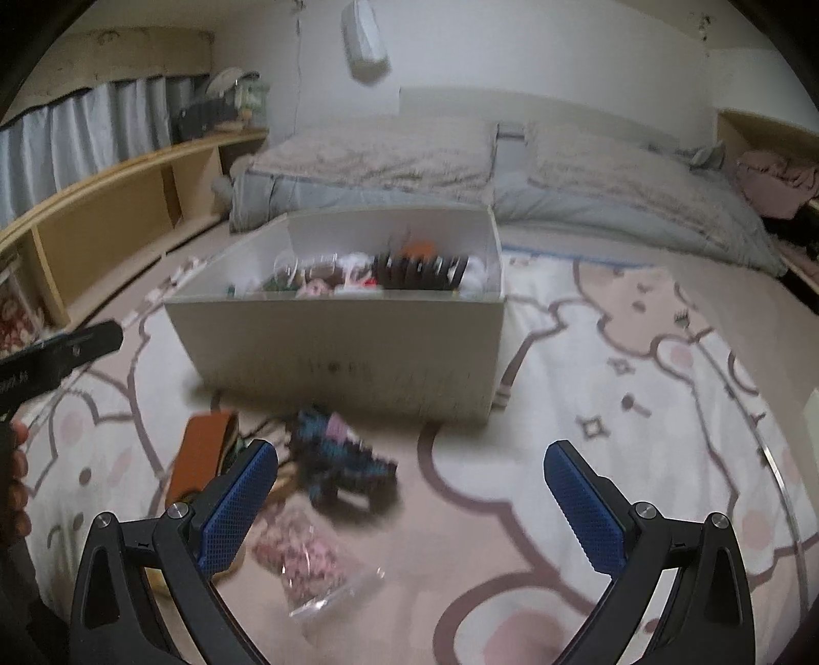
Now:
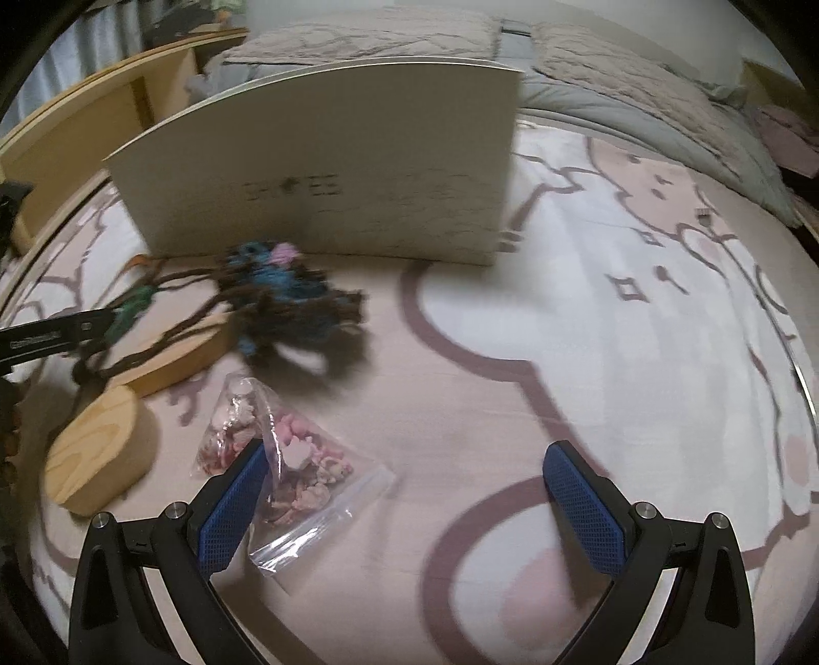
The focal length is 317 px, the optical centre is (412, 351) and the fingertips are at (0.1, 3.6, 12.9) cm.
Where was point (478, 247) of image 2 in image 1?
[476, 409]
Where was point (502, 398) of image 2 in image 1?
[487, 527]
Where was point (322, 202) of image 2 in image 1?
[359, 380]
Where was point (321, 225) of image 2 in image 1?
[358, 393]
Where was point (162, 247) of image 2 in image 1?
[216, 383]
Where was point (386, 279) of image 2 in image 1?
[408, 438]
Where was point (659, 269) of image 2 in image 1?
[626, 398]
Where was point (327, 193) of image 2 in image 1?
[363, 376]
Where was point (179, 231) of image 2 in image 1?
[234, 377]
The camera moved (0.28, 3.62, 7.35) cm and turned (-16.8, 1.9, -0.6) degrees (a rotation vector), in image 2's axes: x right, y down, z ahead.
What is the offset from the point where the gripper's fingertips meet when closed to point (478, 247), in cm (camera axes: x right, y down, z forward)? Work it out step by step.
Same point in image 1: (476, 409)
Lens distortion: too large to triangulate
Depth: about 16.9 cm
Right of the camera: about 3.7 cm
Down from the camera: about -5.9 cm
Offset = (right, down, depth) - fingertips = (3.7, -5.9, 16.9) - (0.1, 3.6, 12.9) = (3.6, -9.5, 4.0) cm
Between the fingers? no
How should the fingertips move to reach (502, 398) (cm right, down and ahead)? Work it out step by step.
Same point in image 1: (487, 527)
Lens distortion: too large to triangulate
Depth: about 12.5 cm
Right of the camera: about 3.7 cm
Down from the camera: about 1.9 cm
Offset = (right, down, depth) - fingertips = (3.7, 1.9, 12.5) - (0.1, 3.6, 12.9) = (3.6, -1.7, -0.4) cm
Between the fingers? maybe
